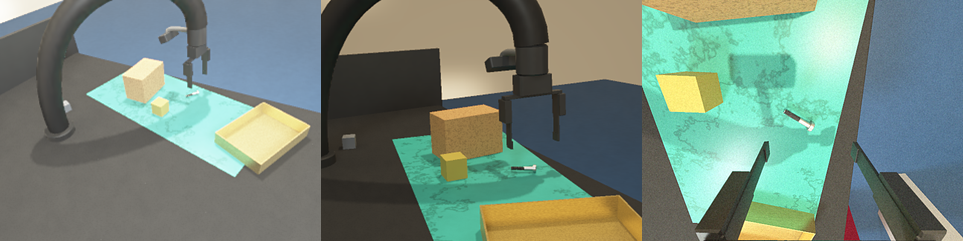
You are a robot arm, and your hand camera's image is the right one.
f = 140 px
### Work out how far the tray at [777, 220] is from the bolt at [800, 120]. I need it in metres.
About 0.211 m

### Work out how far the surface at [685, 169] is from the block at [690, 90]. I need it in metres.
About 0.180 m

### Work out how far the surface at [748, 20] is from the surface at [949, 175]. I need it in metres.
About 2.079 m

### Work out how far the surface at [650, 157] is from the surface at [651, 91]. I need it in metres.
About 0.126 m

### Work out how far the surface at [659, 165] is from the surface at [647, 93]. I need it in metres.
About 0.133 m

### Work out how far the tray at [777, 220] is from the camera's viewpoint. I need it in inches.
About 10.4 in

